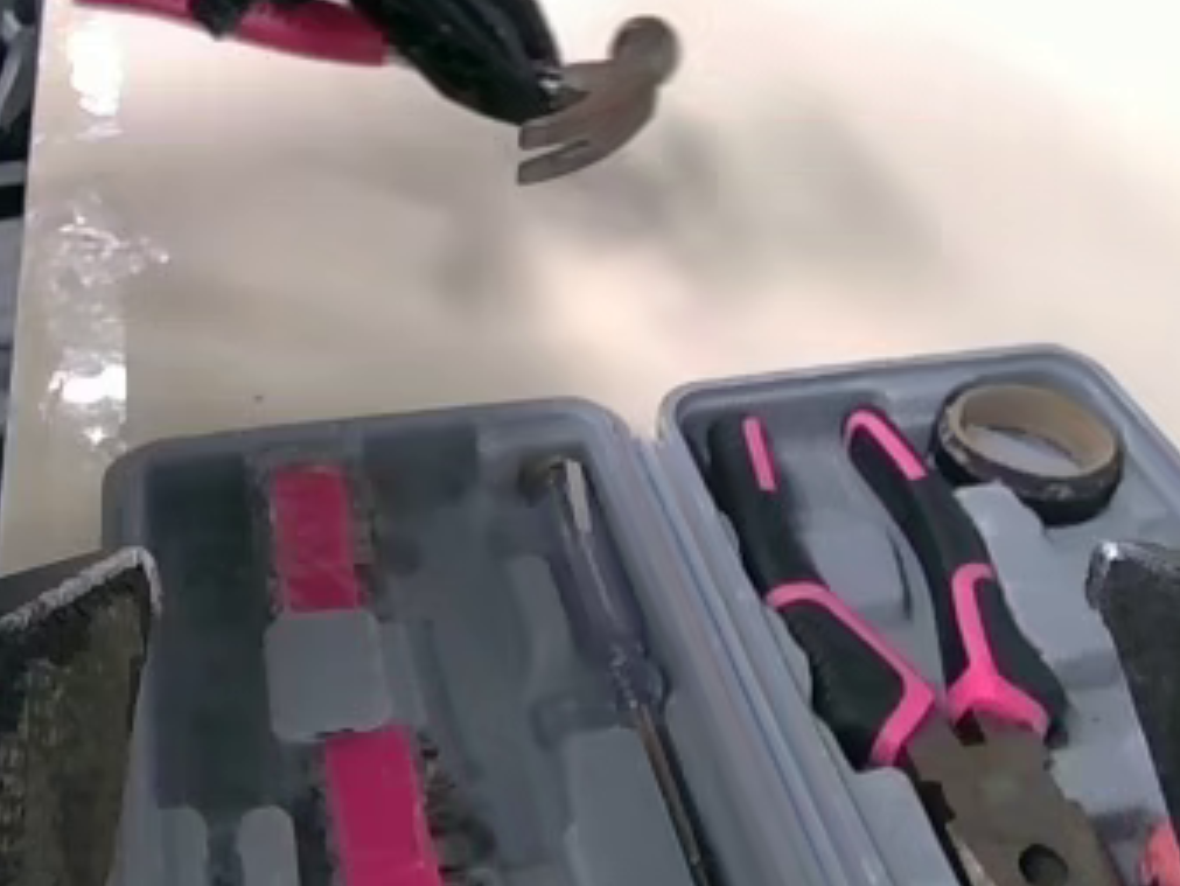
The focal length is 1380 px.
- Could you tell me the width of the tape roll seen at column 1034, row 439? [inches]
= 1.7
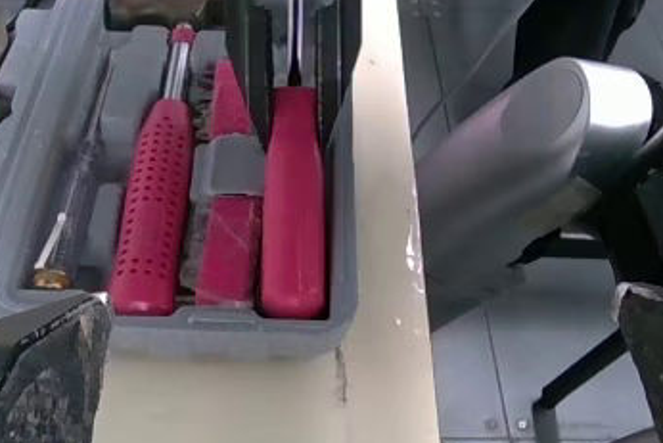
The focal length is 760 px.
- Could you tell me the width of the screwdriver seen at column 156, row 196? [inches]
= 0.8
